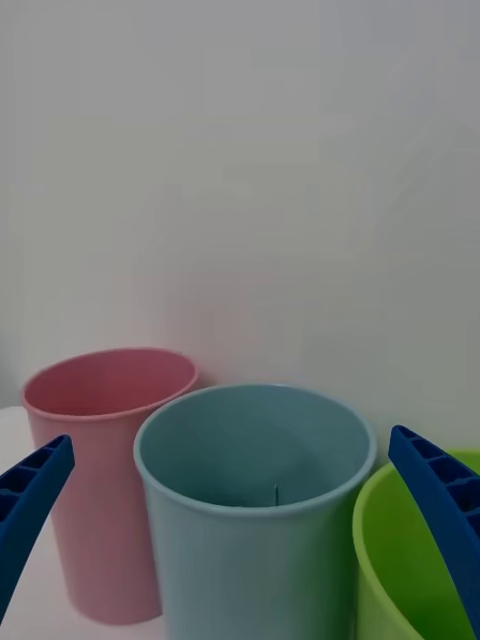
[request] Could you estimate how far point (422, 231) is from the camera? (Unit: m) A rough figure will do. Answer in JSON.
[reply] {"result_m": 0.28}
[request] Guess how far point (274, 396) is from the lens. (Unit: m) A rough figure will do. Answer in JSON.
[reply] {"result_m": 0.37}
[request] Is point (336, 576) in front of point (260, 471), as seen from the camera? Answer in JSON.
[reply] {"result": true}
[request] Determine whether point (433, 239) is located at a distance greater than 0.12 meters from the camera. Answer in JSON.
[reply] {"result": true}
[request] please estimate depth for point (235, 423)
(Unit: m) A rough figure will do. Answer in JSON.
[reply] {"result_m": 0.37}
[request] What distance separates point (415, 177) from the camera? (Unit: m) A rough figure will do. Answer in JSON.
[reply] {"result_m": 0.27}
